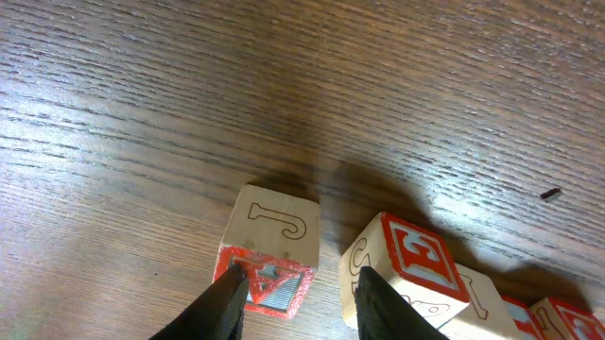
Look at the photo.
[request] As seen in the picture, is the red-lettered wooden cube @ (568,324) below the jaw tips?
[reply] yes
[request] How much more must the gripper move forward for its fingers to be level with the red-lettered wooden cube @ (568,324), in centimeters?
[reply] 1.5
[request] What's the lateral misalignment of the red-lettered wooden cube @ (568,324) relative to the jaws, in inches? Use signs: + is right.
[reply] +4.3
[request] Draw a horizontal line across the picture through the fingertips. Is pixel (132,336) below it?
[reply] yes
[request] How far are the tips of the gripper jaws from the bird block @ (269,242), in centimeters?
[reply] 1.5
